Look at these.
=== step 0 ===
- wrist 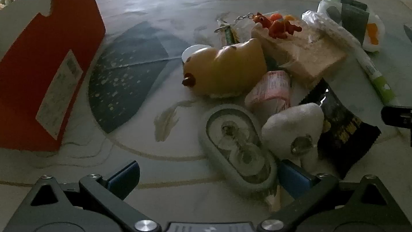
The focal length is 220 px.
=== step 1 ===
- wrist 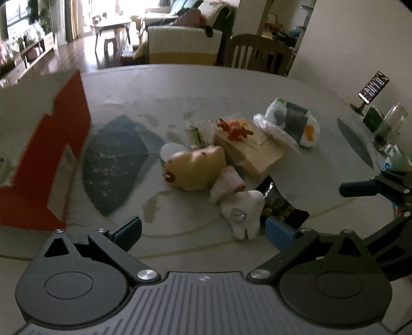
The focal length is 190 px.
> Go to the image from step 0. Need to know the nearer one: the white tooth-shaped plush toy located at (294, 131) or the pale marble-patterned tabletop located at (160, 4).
The white tooth-shaped plush toy is closer.
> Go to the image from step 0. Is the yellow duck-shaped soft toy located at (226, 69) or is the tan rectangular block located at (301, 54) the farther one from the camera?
I'd go with the tan rectangular block.
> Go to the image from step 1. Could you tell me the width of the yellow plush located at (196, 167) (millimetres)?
I'd put it at 46mm.
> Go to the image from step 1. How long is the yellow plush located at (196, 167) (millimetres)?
71mm, roughly.
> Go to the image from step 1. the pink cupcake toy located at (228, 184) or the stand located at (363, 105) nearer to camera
The pink cupcake toy, I think.
